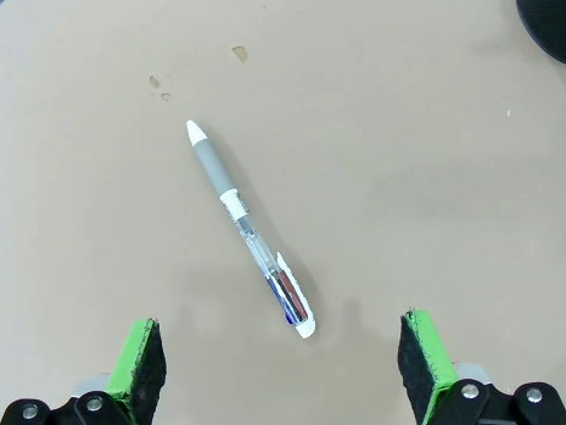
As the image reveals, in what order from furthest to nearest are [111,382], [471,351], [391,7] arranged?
[391,7] → [471,351] → [111,382]

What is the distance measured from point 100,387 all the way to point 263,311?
14.5cm

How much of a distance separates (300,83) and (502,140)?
0.126m

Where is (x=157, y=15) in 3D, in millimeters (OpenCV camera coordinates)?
(-84, -133, 269)

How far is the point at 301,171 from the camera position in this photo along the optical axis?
249mm

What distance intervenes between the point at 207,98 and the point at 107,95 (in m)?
0.070

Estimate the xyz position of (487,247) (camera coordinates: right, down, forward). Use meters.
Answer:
(0.117, 0.020, 0.233)

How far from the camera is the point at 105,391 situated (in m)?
0.100

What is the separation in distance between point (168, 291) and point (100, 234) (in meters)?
0.057

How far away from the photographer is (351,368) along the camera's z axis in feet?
0.771

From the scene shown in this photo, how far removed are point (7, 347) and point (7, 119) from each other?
165 millimetres

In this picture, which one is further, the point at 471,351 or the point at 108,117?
the point at 108,117

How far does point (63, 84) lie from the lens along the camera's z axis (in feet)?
0.891

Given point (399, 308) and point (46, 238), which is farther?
point (46, 238)

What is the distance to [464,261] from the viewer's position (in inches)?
9.22

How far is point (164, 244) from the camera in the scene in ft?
0.829

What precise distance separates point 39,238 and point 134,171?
8.3cm

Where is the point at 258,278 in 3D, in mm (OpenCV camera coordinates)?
(-14, 37, 245)

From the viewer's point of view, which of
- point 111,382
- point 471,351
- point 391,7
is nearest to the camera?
point 111,382

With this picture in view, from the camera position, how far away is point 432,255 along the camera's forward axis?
0.776ft

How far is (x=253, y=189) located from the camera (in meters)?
0.250

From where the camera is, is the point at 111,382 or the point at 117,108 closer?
the point at 111,382

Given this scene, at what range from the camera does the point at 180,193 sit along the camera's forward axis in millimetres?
255
